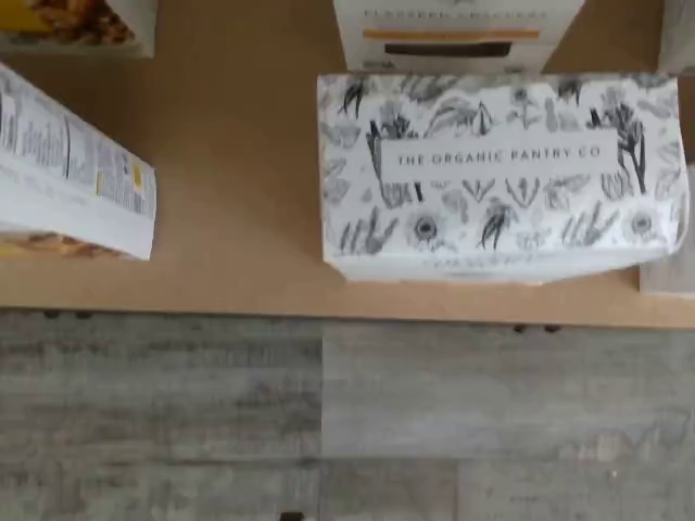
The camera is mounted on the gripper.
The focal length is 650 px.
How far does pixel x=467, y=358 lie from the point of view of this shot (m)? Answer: 0.472 metres
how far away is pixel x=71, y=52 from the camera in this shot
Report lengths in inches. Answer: 16.3 inches
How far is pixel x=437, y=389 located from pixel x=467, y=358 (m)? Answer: 0.031 metres
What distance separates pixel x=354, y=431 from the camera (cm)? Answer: 47.0 centimetres
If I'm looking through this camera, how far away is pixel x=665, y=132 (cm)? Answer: 21.3 centimetres
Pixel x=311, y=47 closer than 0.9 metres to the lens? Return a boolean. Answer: true
